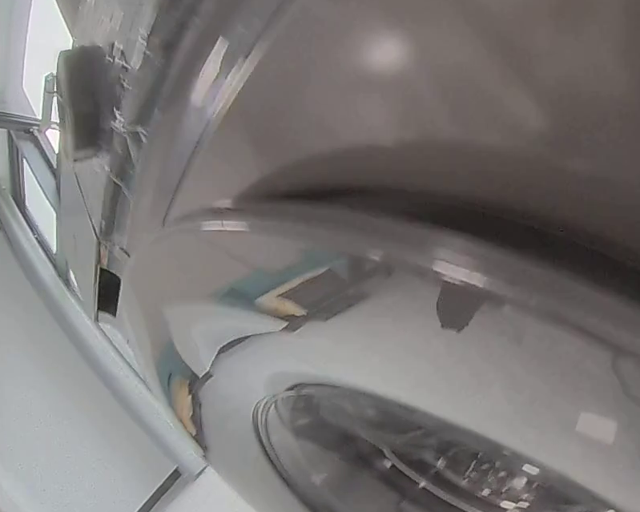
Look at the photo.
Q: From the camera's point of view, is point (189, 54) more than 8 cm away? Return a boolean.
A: true
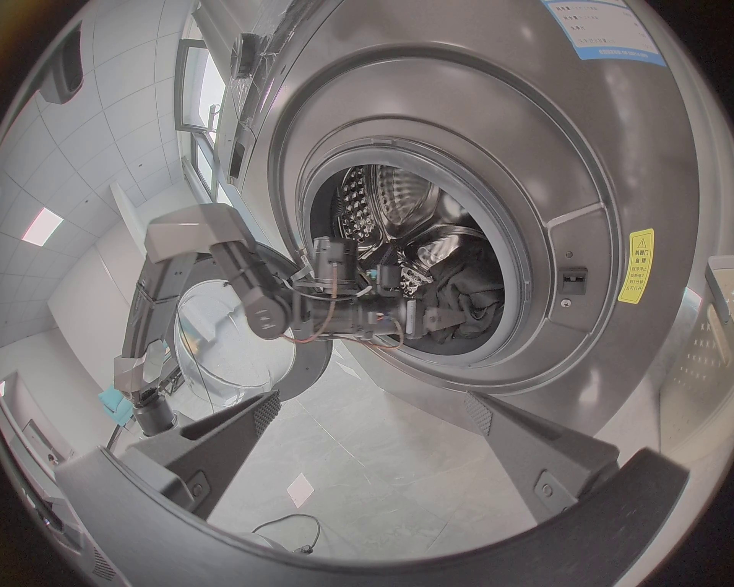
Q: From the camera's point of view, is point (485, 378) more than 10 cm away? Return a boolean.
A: true
